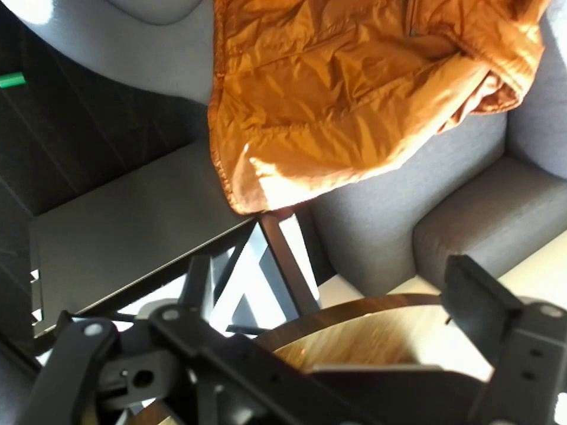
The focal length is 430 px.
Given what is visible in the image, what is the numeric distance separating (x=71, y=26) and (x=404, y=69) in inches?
22.49

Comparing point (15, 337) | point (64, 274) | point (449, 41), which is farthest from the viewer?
point (15, 337)

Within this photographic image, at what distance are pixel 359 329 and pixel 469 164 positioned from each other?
115.7 cm

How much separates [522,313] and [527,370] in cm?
3.7

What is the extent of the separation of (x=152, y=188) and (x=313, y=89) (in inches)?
21.28

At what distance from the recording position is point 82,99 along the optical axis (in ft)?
3.74

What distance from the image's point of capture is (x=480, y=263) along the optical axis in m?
1.42

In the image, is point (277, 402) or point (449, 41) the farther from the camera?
point (449, 41)

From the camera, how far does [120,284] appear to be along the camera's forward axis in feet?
2.66

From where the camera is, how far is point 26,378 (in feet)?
4.08

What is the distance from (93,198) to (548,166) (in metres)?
1.43

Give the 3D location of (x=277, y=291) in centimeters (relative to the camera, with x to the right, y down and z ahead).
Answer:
(-1.3, 16.7, 91.0)

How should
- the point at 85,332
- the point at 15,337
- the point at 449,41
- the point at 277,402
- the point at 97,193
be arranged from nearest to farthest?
the point at 277,402, the point at 85,332, the point at 449,41, the point at 97,193, the point at 15,337

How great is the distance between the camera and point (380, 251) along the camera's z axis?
1.46m

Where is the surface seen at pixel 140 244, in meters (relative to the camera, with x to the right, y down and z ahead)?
(-0.305, 0.068, 0.903)

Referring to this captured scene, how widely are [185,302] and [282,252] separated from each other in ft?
2.14

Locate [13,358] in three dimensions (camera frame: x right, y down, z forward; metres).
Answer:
(-0.807, 0.436, 1.231)

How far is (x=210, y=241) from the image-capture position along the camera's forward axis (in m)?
0.84

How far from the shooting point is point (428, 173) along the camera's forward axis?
1356mm

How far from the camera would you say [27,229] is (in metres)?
1.21

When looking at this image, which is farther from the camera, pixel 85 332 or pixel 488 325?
pixel 488 325

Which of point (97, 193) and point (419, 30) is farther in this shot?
point (97, 193)

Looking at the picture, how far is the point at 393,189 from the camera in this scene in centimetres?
131.5
